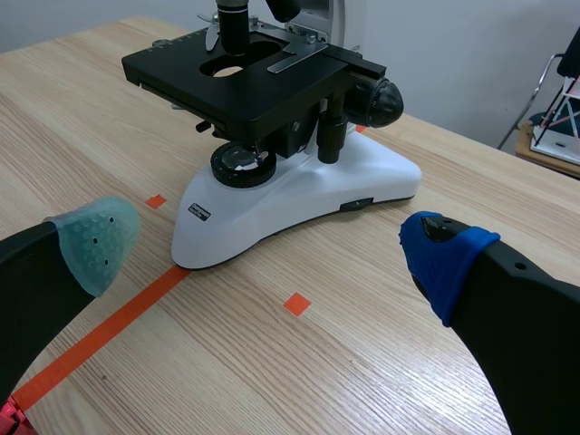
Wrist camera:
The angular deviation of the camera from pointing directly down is 43 degrees.
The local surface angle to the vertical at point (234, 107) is 88 degrees.
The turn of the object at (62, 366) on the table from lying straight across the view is 51 degrees.
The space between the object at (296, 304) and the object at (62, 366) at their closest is 10.2 cm.
